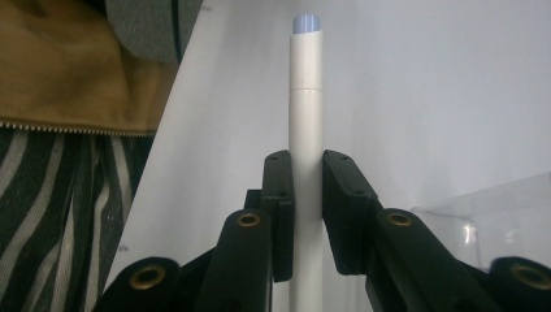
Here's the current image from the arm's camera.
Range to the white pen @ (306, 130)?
0.086 meters
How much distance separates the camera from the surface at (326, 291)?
0.184 meters
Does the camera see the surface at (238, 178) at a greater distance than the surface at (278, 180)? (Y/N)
Y
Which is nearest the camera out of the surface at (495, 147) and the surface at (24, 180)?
the surface at (24, 180)
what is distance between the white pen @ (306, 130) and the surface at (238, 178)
0.118 meters
